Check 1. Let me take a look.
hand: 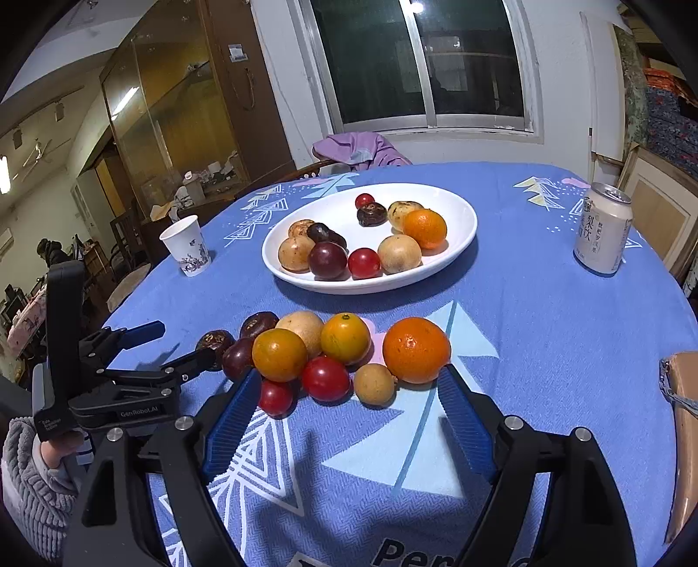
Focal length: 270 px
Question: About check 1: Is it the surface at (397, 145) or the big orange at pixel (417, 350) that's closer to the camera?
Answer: the big orange at pixel (417, 350)

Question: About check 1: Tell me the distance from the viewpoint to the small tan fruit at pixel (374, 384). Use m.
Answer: roughly 0.162 meters

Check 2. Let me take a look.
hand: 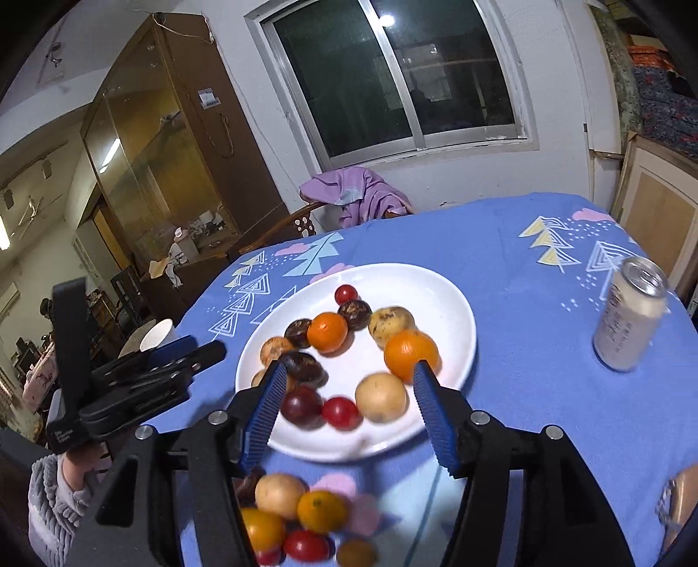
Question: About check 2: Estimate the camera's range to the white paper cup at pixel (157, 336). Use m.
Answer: roughly 0.337 meters

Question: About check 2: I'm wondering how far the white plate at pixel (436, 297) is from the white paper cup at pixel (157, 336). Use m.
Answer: roughly 0.404 meters

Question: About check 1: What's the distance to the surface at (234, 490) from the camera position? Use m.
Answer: roughly 0.135 meters

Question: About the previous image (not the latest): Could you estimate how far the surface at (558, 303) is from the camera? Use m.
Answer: roughly 0.194 meters

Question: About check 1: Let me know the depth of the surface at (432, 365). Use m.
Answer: roughly 0.157 meters

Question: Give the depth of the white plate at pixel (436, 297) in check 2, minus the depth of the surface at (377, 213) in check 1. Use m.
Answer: -0.056 meters

